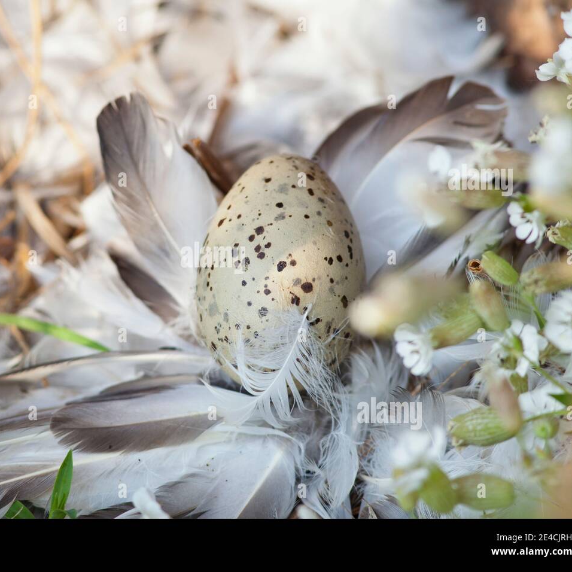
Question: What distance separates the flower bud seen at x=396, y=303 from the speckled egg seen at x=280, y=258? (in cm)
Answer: 5.0 cm

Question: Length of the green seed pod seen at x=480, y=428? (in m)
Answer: 0.016 m

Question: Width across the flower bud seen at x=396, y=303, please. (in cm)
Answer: 1.2 cm

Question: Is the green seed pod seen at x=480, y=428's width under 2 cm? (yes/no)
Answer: yes

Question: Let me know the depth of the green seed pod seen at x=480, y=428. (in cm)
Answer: 19.6 cm

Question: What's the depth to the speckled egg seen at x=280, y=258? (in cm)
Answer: 24.0 cm

